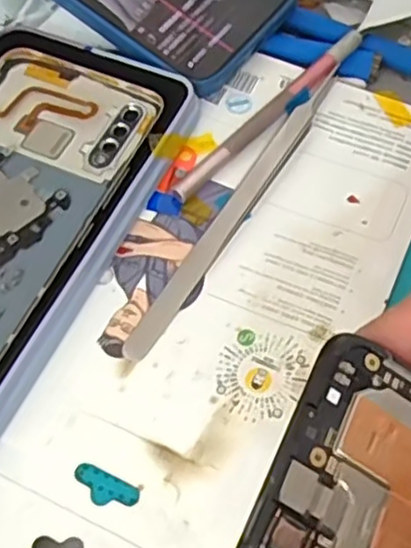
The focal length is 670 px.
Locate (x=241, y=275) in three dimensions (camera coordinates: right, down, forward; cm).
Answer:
(1.3, 0.0, 25.1)

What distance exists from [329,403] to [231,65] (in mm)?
194

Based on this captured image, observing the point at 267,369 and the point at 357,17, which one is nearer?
the point at 267,369

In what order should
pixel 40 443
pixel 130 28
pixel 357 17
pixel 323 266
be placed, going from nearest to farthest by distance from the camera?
pixel 40 443
pixel 323 266
pixel 130 28
pixel 357 17

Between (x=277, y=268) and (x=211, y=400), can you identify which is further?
(x=277, y=268)

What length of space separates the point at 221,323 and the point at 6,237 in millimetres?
85

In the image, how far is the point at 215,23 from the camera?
11.59 inches

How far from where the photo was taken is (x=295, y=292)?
24.5cm

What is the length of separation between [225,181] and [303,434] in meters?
0.154

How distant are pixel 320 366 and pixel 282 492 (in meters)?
0.027

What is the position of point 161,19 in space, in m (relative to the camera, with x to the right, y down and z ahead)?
(-0.020, -0.113, 0.294)

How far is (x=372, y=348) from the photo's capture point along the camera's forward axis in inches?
5.78

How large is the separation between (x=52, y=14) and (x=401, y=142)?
0.171m

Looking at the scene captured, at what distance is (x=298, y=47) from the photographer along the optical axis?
305mm

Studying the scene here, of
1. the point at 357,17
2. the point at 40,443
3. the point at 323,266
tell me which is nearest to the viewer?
the point at 40,443

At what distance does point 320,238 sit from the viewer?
256 millimetres

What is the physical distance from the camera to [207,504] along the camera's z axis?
21.2 centimetres

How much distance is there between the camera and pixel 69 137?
27.2cm

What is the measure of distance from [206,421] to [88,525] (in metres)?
0.047

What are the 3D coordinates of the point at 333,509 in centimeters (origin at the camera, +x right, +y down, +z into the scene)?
(2.5, 4.5, 13.1)

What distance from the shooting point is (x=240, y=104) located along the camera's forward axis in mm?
292

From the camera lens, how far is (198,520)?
21.0 centimetres

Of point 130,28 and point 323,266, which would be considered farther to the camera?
point 130,28
